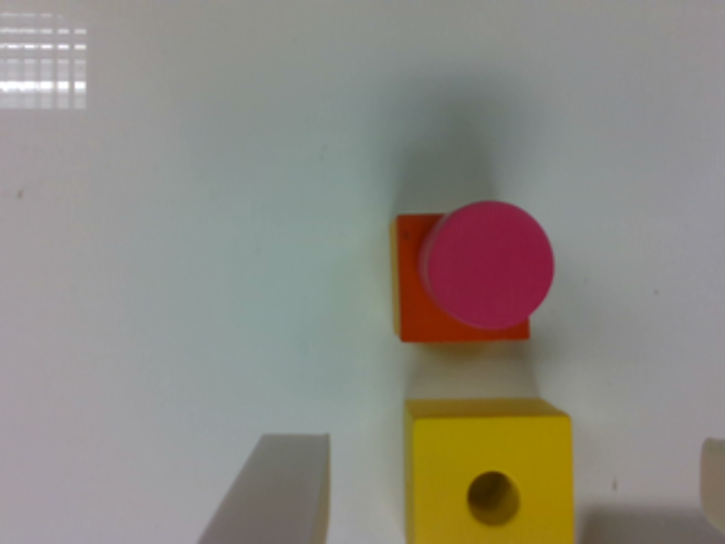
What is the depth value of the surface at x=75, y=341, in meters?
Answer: ~0.241 meters.
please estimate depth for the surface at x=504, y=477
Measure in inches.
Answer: ~8.8 inches.
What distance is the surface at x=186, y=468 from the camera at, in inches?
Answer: ~9.6 inches.
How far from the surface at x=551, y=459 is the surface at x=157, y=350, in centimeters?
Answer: ~13.6 centimeters.
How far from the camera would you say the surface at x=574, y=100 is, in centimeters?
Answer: ~24.5 centimeters.
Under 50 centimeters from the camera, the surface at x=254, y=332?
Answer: Yes.
